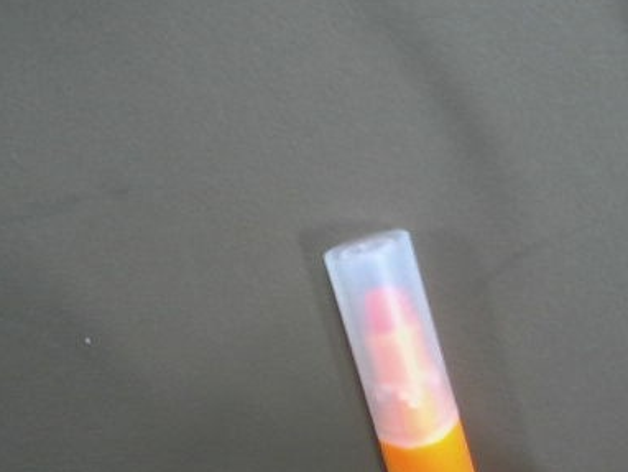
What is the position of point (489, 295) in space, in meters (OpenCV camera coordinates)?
(0.033, 0.011, 0.144)

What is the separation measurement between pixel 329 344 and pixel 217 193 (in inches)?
1.40

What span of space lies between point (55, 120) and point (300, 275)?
52 millimetres

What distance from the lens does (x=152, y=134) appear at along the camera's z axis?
140 millimetres

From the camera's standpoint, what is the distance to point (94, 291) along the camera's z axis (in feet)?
0.48

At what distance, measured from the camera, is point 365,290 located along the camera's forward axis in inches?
5.41

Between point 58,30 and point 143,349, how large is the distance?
60 mm

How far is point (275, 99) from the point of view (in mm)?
138

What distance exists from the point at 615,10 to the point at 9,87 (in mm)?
110

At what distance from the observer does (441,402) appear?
14.0 centimetres

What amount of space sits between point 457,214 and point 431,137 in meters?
0.01

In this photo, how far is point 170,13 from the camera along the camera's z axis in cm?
13.6

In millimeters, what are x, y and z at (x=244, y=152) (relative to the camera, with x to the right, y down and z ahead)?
(-13, -15, 140)

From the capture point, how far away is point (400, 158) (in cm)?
14.0

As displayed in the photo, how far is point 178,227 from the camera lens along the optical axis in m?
0.14

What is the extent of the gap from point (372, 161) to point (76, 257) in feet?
0.19

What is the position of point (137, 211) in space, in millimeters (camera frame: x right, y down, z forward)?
(-32, -5, 143)

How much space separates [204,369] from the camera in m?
0.15
